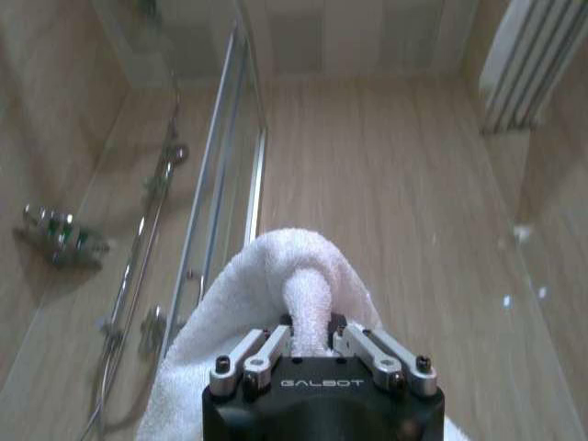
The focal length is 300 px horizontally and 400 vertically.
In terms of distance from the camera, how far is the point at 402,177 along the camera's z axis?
142.3 centimetres

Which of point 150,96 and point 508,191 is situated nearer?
point 508,191

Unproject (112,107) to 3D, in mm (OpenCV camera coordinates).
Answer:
(-1036, -501, 1671)

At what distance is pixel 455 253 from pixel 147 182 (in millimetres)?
1411

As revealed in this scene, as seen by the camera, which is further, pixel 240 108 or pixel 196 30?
pixel 196 30

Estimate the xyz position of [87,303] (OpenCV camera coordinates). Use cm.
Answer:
(-85.6, 23.8, 121.7)

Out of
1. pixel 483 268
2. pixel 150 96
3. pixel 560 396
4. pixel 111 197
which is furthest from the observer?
pixel 150 96

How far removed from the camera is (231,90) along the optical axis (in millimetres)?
1124

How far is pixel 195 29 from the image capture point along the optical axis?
5.326ft

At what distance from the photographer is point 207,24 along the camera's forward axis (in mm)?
1605

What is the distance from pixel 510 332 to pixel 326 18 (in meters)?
1.370

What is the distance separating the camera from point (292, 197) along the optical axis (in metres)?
1.408

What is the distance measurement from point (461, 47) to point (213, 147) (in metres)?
1.495

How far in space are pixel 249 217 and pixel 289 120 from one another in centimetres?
55.5

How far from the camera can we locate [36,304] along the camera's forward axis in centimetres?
121.1

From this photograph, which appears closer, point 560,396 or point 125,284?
point 560,396

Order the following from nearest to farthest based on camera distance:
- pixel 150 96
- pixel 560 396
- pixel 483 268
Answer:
pixel 560 396 → pixel 483 268 → pixel 150 96

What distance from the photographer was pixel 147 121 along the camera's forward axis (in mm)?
1690

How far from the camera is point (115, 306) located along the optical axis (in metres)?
1.191

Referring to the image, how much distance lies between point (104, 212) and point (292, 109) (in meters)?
1.031

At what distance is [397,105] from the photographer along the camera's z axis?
1.657 m

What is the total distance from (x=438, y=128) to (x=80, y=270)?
5.826 ft

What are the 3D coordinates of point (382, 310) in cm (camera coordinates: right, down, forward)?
(32.3, 24.1, 113.4)
